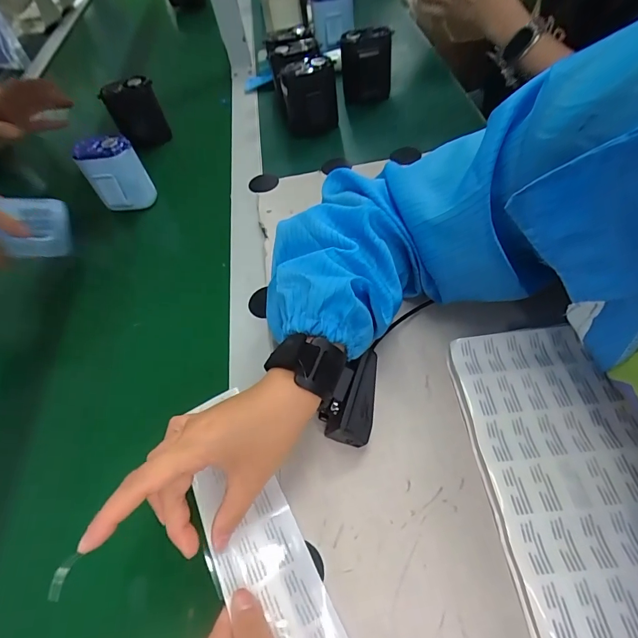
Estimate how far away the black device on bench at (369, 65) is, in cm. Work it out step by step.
Edge pixels: (366, 27), (366, 104)
True span ≈ 10.5 cm
Apparent span = 104 − 27 = 77 px
Focal length ≈ 400 px
Depth = focal length × true span ÷ apparent span = 400 × 10.5 ÷ 77 = 54.5 cm
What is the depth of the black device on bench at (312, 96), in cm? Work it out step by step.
Edge pixels: (308, 58), (308, 137)
True span ≈ 10.1 cm
Apparent span = 137 − 58 = 79 px
Depth = focal length × true span ÷ apparent span = 400 × 10.1 ÷ 79 = 51.1 cm
